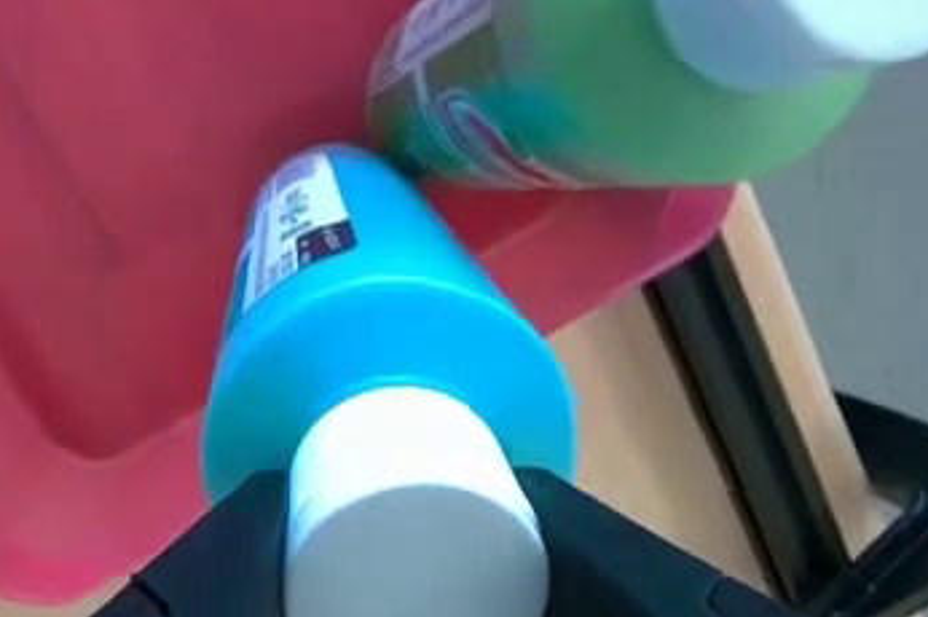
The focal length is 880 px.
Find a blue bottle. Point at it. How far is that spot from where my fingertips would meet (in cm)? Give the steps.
Where the fingertips would meet: at (421, 514), depth ≈ 10.9 cm
Blue bottle: at (390, 395), depth ≈ 10.0 cm
Ahead = object depth − fingertip depth = 10.0 − 10.9 = -0.9 cm
Right of the fingertips ≈ -0.4 cm
Down from the fingertips ≈ -1.5 cm
Straight-line distance = √(ahead² + right² + down²) = √((-0.9)² + (-0.4)² + (-1.5)²) = 1.8 cm
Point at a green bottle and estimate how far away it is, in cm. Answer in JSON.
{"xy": [647, 41], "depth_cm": 10.5}
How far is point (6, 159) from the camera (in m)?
0.231
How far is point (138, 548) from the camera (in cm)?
18.3
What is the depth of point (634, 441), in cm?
26.9
